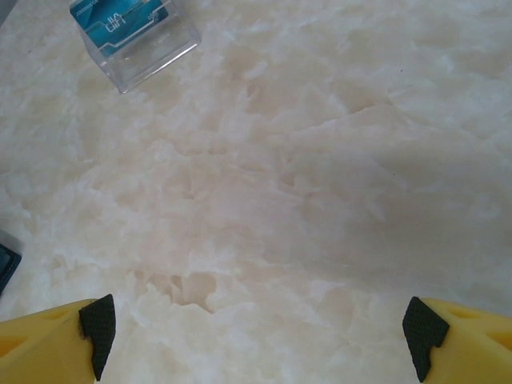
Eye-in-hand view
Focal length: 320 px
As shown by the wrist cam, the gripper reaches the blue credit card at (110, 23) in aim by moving up.
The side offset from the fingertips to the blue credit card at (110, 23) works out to fifteen centimetres left.
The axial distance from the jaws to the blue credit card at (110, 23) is thirty-one centimetres.
